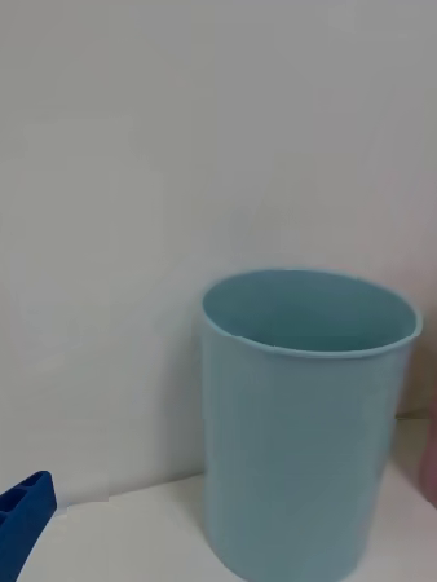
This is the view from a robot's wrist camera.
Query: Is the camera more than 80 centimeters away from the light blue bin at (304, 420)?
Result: No.
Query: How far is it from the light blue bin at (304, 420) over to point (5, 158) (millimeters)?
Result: 274 millimeters.
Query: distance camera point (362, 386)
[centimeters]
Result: 32.1 centimeters.
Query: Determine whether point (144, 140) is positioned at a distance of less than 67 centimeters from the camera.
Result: Yes.
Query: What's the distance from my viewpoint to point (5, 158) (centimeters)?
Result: 37.2 centimeters.
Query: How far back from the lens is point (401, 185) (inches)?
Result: 19.2 inches.
